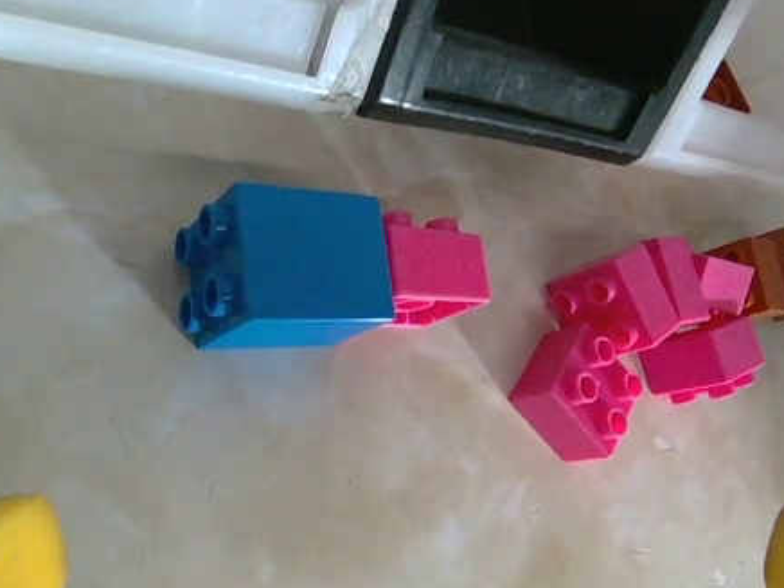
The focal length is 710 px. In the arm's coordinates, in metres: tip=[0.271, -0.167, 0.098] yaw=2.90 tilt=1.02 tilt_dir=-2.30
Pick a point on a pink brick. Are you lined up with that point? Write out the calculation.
Pink brick: pixel (614, 295)
Going straight down, the gripper lands at: (181, 549)
Error right in the picture ≈ 0.121 m
Error up in the picture ≈ 0.080 m
Picture right, in the arm's axes = (cos(yaw), sin(yaw)) = (cos(2.90), sin(2.90)) = (-0.971, 0.239)
Picture up, in the arm's axes = (-sin(yaw), cos(yaw)) = (-0.239, -0.971)
Move = error right × picture right + error up × picture up = 0.121 × (-0.971, 0.239) + 0.080 × (-0.239, -0.971) = (-0.137, -0.049) m
Target = tip + move = (0.271, -0.167) + (-0.137, -0.049) = (0.134, -0.216) m
Length of the move = √((-0.137)² + (-0.049)²) = 0.145 m
Lined up (within 0.02 m)? 0.145 ≥ 0.02, so no
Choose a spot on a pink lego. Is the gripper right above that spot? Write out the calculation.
Pink lego: pixel (439, 268)
Going straight down, the gripper lands at: (181, 549)
Error right in the picture ≈ 0.046 m
Error up in the picture ≈ 0.068 m
Picture right, in the arm's axes = (cos(yaw), sin(yaw)) = (cos(2.90), sin(2.90)) = (-0.971, 0.239)
Picture up, in the arm's axes = (-sin(yaw), cos(yaw)) = (-0.239, -0.971)
Move = error right × picture right + error up × picture up = 0.046 × (-0.971, 0.239) + 0.068 × (-0.239, -0.971) = (-0.061, -0.055) m
Target = tip + move = (0.271, -0.167) + (-0.061, -0.055) = (0.210, -0.222) m
Length of the move = √((-0.061)² + (-0.055)²) = 0.082 m
Lined up (within 0.02 m)? 0.082 ≥ 0.02, so no
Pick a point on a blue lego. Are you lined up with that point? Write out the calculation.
Blue lego: pixel (286, 263)
Going straight down, the gripper lands at: (181, 549)
Error right in the picture ≈ 0.004 m
Error up in the picture ≈ 0.059 m
Picture right, in the arm's axes = (cos(yaw), sin(yaw)) = (cos(2.90), sin(2.90)) = (-0.971, 0.239)
Picture up, in the arm's axes = (-sin(yaw), cos(yaw)) = (-0.239, -0.971)
Move = error right × picture right + error up × picture up = 0.004 × (-0.971, 0.239) + 0.059 × (-0.239, -0.971) = (-0.018, -0.056) m
Target = tip + move = (0.271, -0.167) + (-0.018, -0.056) = (0.253, -0.223) m
Length of the move = √((-0.018)² + (-0.056)²) = 0.059 m
Lined up (within 0.02 m)? 0.059 ≥ 0.02, so no
